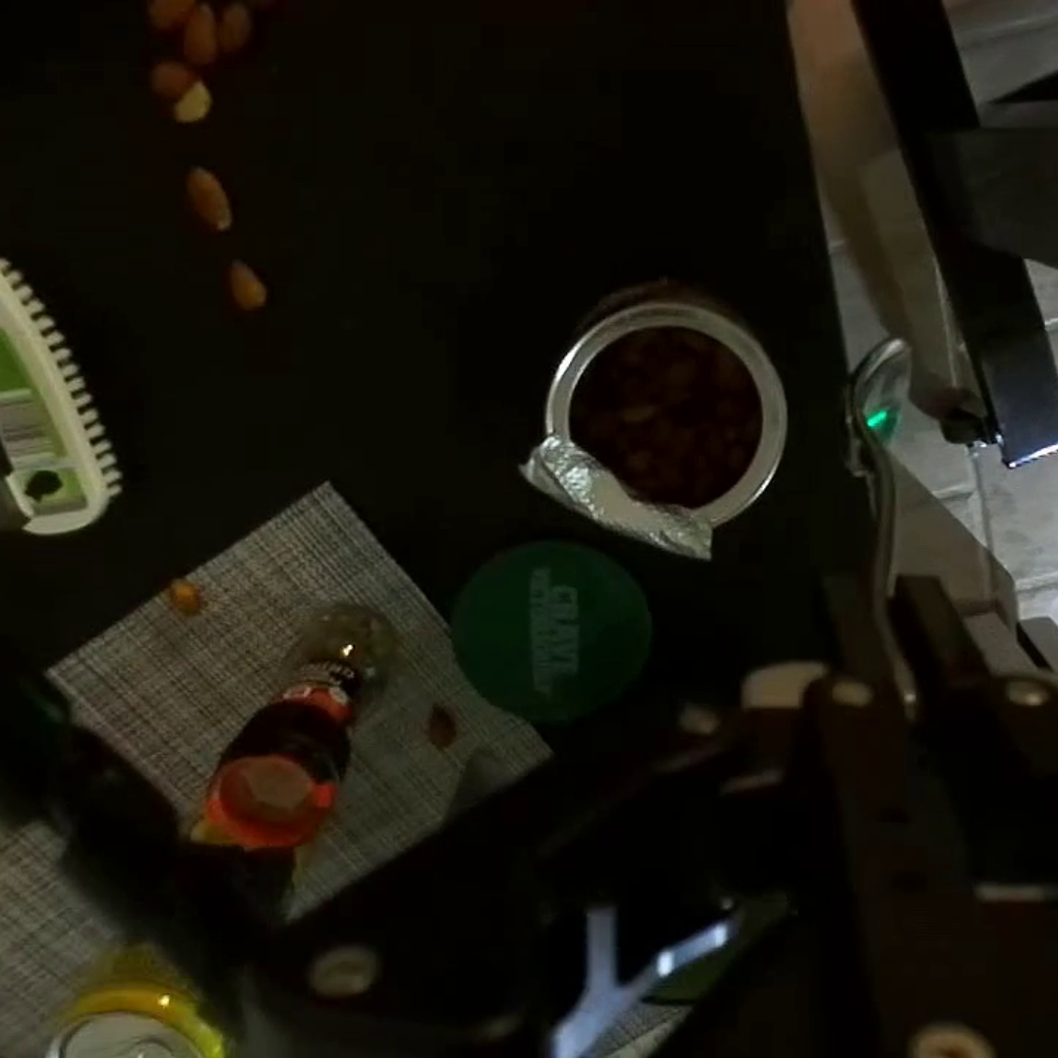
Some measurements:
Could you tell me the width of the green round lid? Roughly 88 millimetres.
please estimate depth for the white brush Roughly 417 millimetres.
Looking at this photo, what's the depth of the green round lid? Roughly 470 millimetres.
